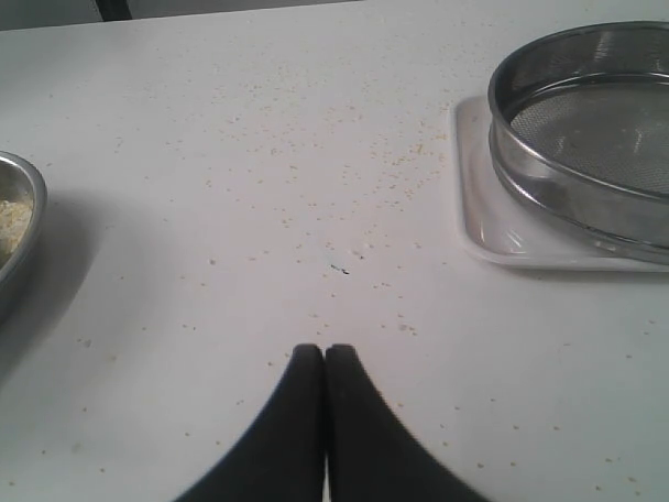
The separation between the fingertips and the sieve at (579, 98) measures three hundred seventy-seven millimetres.
